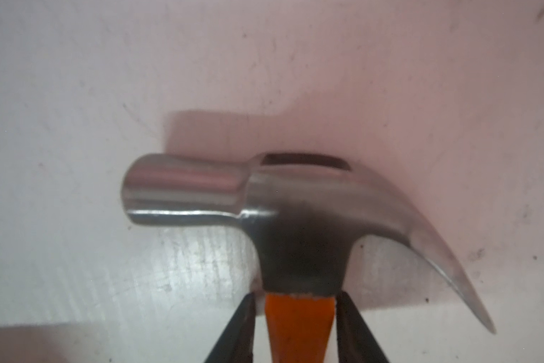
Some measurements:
Straight-line distance, gripper fingertips to the hammer at pixel (293,215), in m? Return JSON.
Answer:
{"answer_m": 0.046}
